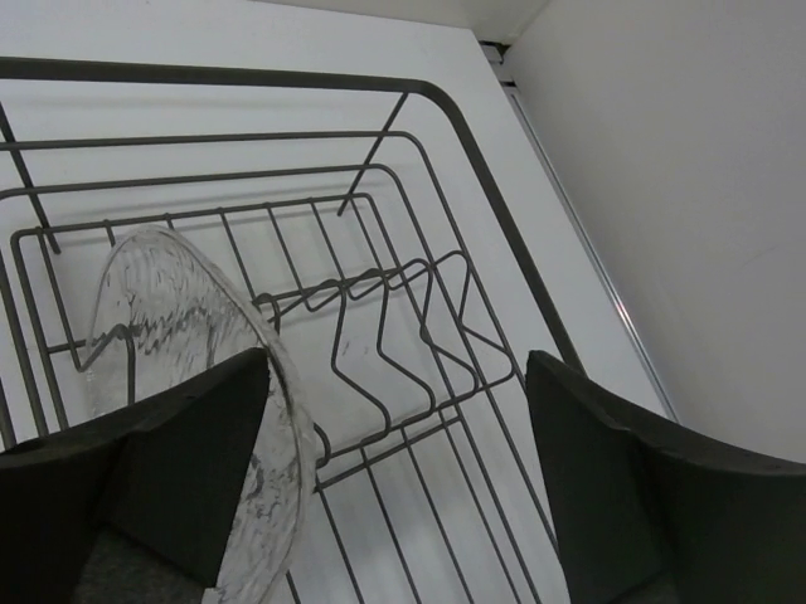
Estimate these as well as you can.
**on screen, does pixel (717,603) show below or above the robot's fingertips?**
below

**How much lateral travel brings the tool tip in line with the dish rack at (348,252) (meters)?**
left: 0.042

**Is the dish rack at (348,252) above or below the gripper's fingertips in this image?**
above

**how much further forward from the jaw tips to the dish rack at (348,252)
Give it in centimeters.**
17.0

